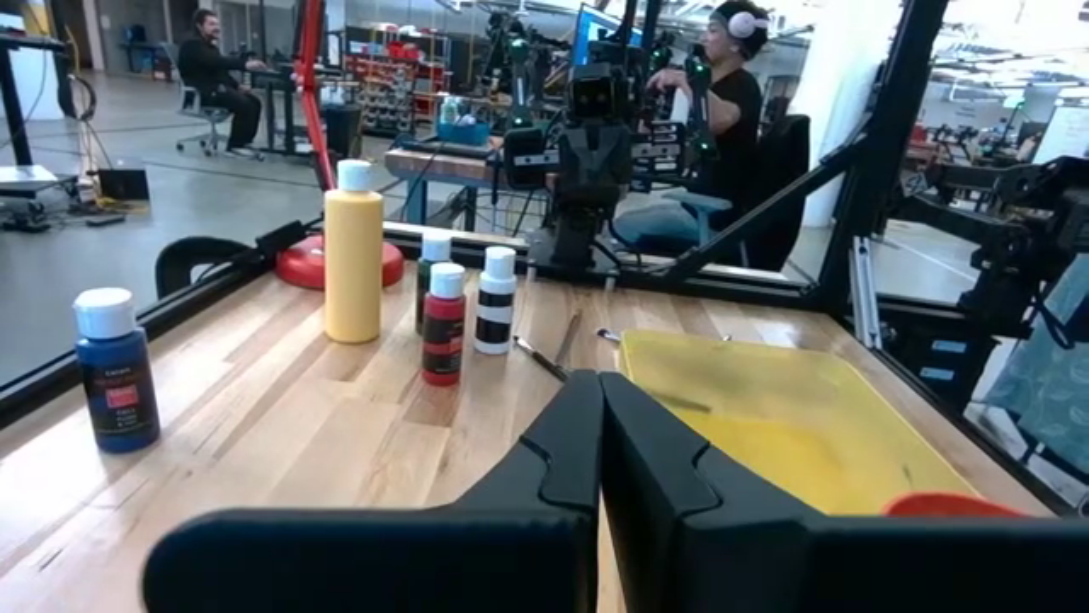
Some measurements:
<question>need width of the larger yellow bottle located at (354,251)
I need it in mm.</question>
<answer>49 mm.</answer>
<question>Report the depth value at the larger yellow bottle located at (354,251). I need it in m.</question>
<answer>0.493 m.</answer>
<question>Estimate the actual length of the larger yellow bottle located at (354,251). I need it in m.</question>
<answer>0.169 m.</answer>
